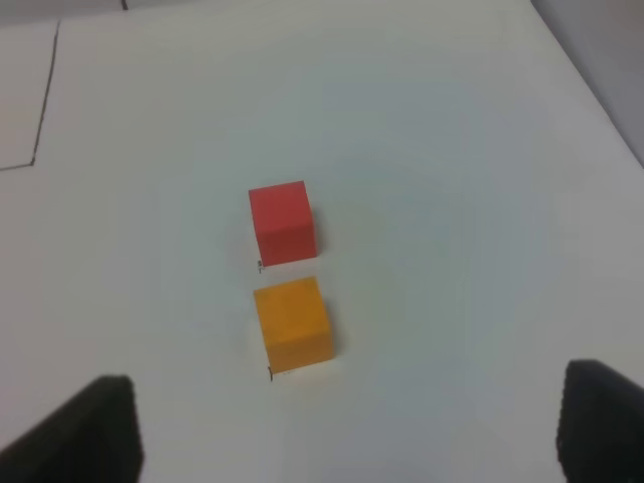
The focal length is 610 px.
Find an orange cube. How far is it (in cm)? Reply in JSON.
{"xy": [294, 321], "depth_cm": 37.3}
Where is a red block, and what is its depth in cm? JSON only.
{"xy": [280, 208], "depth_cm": 42.5}
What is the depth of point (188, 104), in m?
0.577
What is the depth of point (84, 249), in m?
0.470
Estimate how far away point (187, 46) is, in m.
0.636
